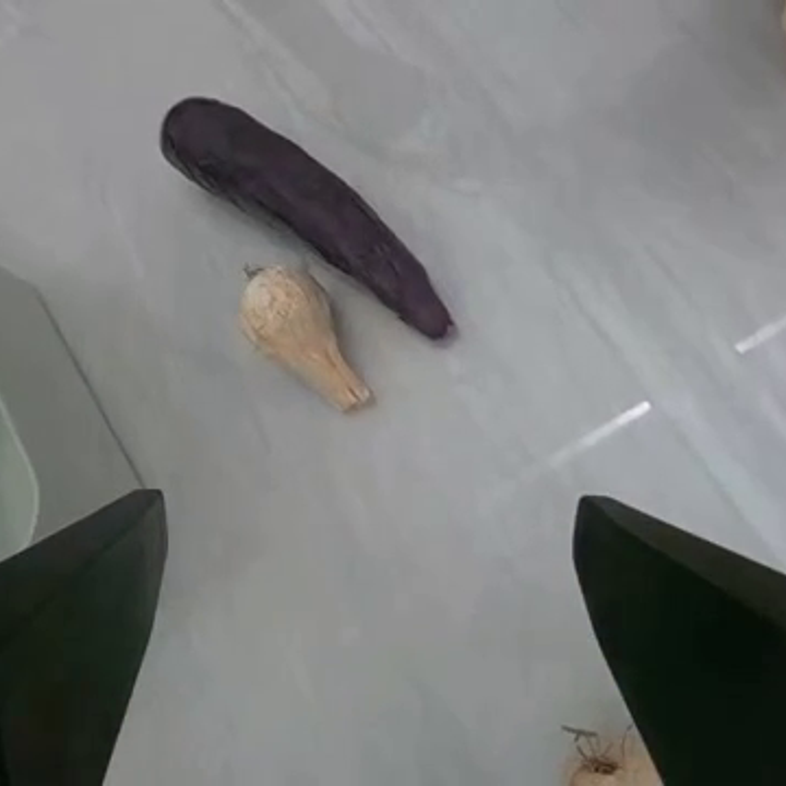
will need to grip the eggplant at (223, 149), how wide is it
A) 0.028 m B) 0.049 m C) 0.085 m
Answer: A
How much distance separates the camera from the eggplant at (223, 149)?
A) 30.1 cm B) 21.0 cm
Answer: A
